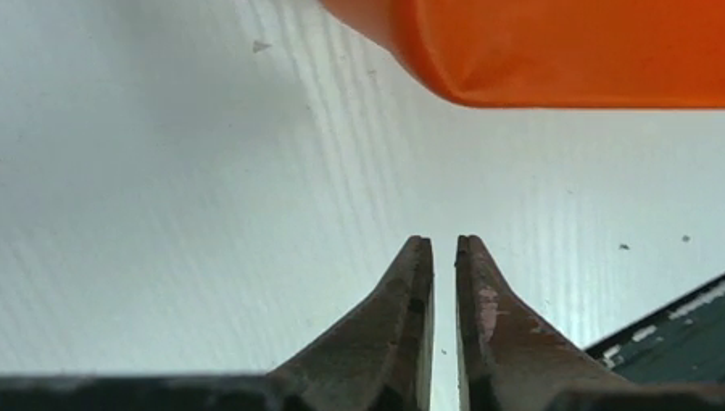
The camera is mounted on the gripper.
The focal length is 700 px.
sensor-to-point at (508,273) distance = 23.5 cm
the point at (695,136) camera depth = 24.3 cm
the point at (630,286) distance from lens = 26.4 cm
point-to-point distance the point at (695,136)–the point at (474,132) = 9.7 cm
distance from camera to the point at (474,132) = 20.6 cm
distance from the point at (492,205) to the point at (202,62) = 10.0 cm
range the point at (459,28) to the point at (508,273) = 13.0 cm
